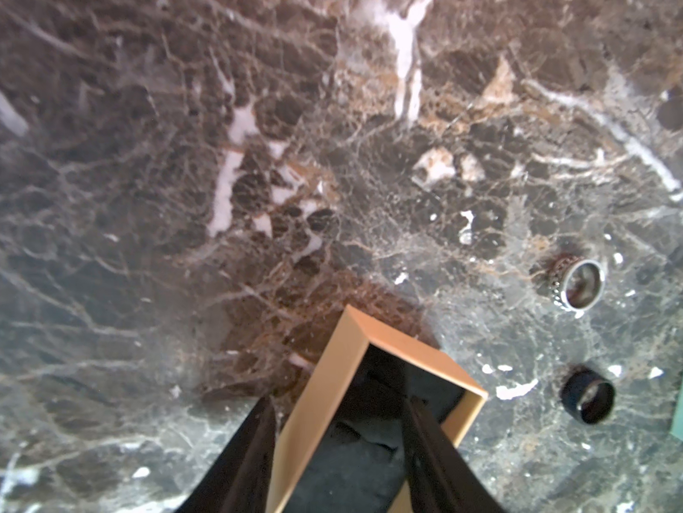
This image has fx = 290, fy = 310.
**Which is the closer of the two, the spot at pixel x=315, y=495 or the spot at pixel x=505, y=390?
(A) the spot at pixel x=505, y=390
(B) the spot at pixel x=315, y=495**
B

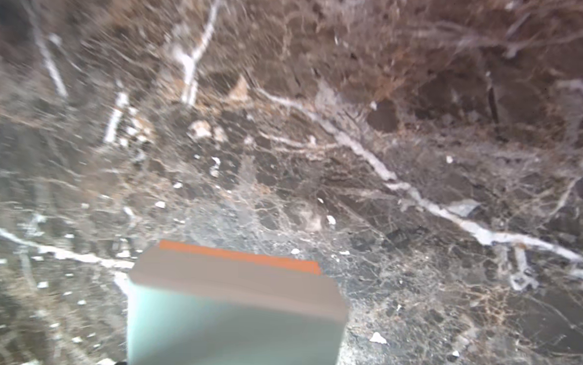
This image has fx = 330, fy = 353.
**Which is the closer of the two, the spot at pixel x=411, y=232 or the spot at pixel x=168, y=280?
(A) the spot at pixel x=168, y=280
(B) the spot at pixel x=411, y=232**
A

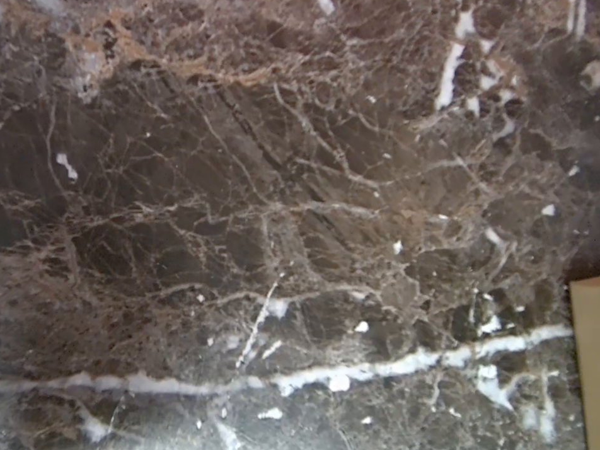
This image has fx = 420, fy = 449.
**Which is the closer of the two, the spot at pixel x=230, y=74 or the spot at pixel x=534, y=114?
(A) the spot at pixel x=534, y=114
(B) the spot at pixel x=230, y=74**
B

